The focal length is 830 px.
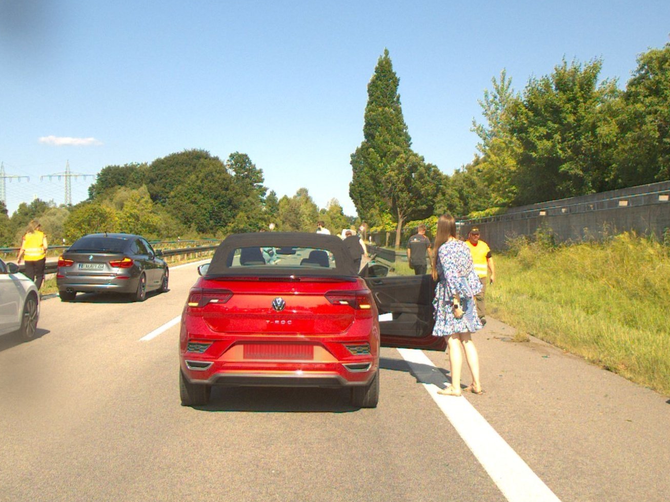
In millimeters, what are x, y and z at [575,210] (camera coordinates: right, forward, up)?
(7817, 27020, 1259)

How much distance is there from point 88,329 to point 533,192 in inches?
931

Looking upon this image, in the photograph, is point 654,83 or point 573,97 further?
point 573,97

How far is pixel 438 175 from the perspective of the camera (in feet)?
173

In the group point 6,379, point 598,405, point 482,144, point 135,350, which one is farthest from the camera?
point 482,144

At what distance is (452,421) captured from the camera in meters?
7.27

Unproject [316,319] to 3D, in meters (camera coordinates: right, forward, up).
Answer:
(-0.16, 6.85, -0.54)

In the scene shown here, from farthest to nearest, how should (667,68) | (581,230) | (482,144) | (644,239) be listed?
(482,144) → (581,230) → (667,68) → (644,239)

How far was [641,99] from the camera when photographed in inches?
849

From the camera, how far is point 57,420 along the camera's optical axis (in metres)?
6.80

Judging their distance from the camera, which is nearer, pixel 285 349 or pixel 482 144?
pixel 285 349

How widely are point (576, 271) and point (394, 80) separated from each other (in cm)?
4462

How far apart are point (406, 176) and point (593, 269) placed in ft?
113

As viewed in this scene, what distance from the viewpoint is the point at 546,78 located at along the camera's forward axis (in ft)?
99.0

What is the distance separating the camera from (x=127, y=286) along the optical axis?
58.5 feet

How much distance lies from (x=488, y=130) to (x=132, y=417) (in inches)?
1544

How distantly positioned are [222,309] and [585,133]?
25.3m

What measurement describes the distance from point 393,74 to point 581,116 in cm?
3675

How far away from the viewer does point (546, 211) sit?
97.2 ft

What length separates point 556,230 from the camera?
29025mm

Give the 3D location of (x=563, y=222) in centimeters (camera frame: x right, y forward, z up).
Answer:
(777, 2829, 95)

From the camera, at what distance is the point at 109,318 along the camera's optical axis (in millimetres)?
15129
